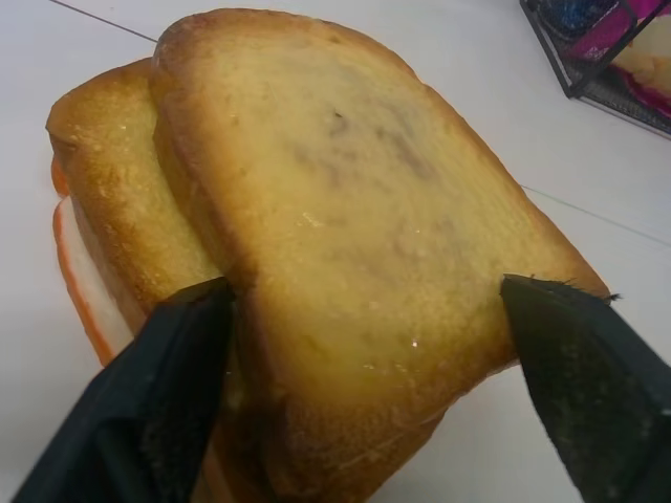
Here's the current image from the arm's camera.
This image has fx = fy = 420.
Work out which of the surface at [559, 61] and the surface at [124, 351] is closer to the camera. the surface at [124, 351]
depth from camera for the surface at [201, 134]
Answer in cm. 9.4 cm
Give me the depth of the surface at [239, 290]. Answer in cm. 8.3 cm
Please report the distance between the lens and the surface at [126, 297]. Answer in cm. 9.1 cm
Depth of the surface at [355, 477] from the viewer? Answer in cm. 8.0 cm
